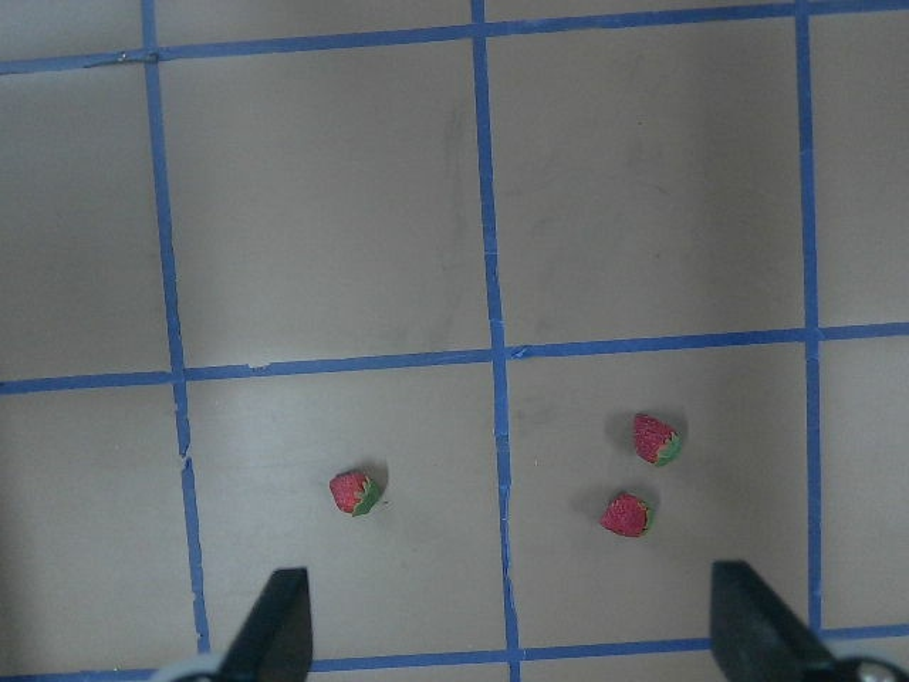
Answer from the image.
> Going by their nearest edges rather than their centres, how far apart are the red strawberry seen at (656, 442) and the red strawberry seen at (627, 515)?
About 2.8 centimetres.
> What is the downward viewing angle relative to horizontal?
About 85 deg.
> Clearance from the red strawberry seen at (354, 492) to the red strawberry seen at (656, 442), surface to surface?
About 19.4 centimetres.
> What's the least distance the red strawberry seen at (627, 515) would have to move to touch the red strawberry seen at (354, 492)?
About 16.6 centimetres.
